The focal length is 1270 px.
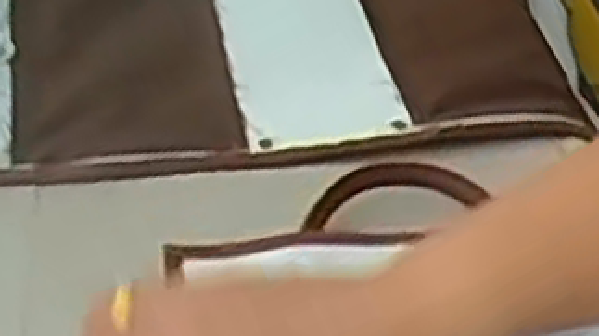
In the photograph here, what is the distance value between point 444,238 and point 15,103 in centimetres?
33.2

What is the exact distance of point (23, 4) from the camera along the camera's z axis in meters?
0.742

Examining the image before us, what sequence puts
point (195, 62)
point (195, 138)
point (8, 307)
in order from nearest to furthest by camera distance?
point (8, 307) < point (195, 138) < point (195, 62)

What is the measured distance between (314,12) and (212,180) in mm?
177

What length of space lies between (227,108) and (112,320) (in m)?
0.295

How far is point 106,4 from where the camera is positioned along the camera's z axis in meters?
0.751

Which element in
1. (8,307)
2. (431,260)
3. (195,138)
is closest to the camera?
(431,260)

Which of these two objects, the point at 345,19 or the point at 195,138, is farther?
the point at 345,19

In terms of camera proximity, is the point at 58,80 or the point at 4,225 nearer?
the point at 4,225

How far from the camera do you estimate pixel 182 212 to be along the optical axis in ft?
2.114

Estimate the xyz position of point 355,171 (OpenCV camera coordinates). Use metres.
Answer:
(0.028, 0.002, 0.632)

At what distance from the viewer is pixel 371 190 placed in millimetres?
631

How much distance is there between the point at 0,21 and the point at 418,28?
24.7cm

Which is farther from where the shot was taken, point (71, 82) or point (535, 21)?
point (535, 21)

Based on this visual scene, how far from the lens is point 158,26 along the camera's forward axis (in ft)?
2.505

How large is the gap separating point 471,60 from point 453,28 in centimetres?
3.6

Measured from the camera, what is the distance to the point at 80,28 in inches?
28.87

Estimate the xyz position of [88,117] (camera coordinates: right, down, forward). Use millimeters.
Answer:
(-111, -26, 664)

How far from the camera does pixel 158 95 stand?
2.337ft

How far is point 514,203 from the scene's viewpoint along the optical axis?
0.424m

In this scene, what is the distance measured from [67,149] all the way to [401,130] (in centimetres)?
17.8

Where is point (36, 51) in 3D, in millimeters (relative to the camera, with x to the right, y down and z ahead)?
(-150, -67, 722)

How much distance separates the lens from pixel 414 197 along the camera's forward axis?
2.085 ft
